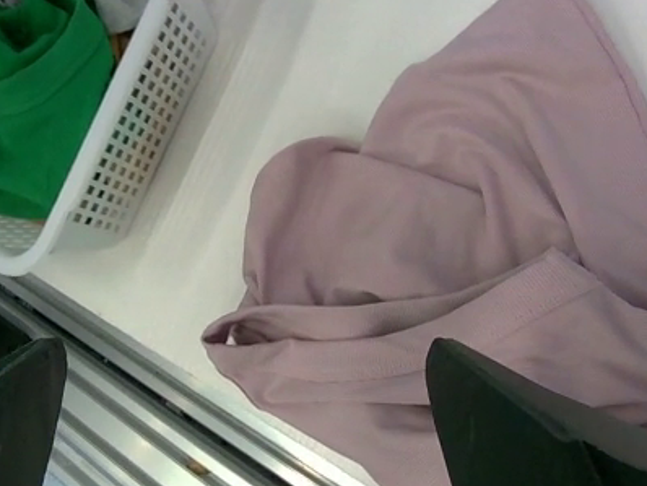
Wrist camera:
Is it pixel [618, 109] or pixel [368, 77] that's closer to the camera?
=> Pixel [618, 109]
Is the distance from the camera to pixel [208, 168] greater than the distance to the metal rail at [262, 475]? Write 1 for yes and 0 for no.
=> 1
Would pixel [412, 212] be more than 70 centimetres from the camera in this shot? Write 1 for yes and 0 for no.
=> 0
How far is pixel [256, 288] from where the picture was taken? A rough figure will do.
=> Roughly 41 centimetres
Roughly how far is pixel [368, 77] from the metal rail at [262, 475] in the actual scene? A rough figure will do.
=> Roughly 27 centimetres
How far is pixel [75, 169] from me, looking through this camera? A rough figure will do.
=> Roughly 39 centimetres
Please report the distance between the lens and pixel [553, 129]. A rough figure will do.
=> Roughly 38 centimetres
